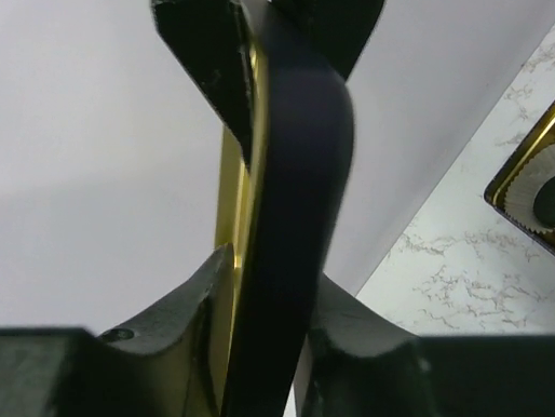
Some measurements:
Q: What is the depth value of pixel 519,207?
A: 37.3 centimetres
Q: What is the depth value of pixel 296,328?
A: 7.4 centimetres
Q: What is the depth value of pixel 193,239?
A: 60.7 centimetres
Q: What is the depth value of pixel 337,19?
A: 11.5 centimetres
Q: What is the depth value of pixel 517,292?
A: 36.7 centimetres
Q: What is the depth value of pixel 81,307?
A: 64.6 centimetres
